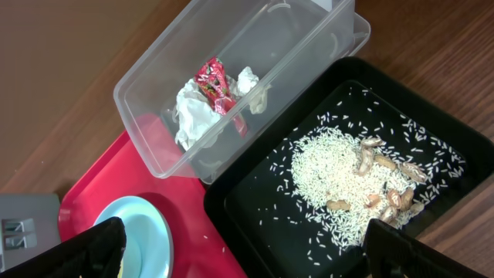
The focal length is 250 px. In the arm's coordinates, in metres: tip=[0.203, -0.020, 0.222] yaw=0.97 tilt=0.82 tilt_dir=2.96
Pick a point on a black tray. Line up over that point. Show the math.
Black tray: pixel (231, 208)
Going straight down, the gripper lands at: (324, 221)
Error right in the picture ~ -0.124 m
Error up in the picture ~ 0.015 m
Picture right, in the arm's axes = (cos(yaw), sin(yaw)) = (cos(0.97), sin(0.97)) = (0.565, 0.825)
Picture up, in the arm's axes = (-sin(yaw), cos(yaw)) = (-0.825, 0.565)
Move = error right * picture right + error up * picture up = -0.124 * (0.565, 0.825) + 0.015 * (-0.825, 0.565) = (-0.082, -0.094) m
Target = tip + move = (0.203, -0.020) + (-0.082, -0.094) = (0.121, -0.114) m
Distance to move = sqrt((-0.082)**2 + (-0.094)**2) = 0.125 m
Lined up before moving (within 0.02 m)? 0.125 >= 0.02, so no
